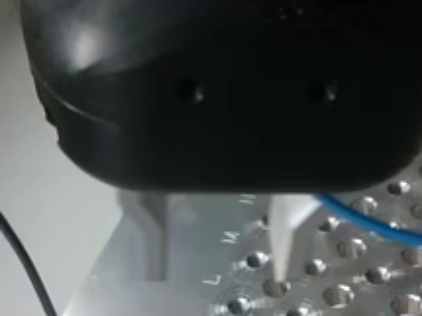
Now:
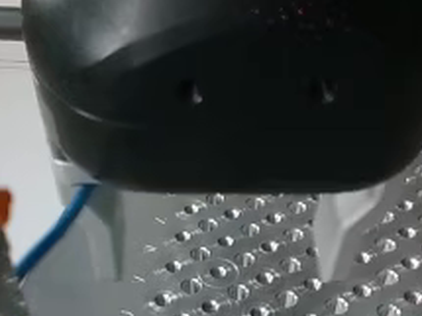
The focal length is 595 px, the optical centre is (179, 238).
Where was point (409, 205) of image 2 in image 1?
out of view
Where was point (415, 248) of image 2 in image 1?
out of view
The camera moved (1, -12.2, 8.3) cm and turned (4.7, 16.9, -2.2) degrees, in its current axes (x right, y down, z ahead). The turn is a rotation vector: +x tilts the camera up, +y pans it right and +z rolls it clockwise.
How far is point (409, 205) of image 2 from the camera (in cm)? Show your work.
Match in image 1: out of view, so can't triangulate
Estimated depth ≈ 28.9 cm
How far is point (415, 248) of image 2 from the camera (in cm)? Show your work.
Match in image 1: out of view, so can't triangulate
Estimated depth ≈ 26.5 cm
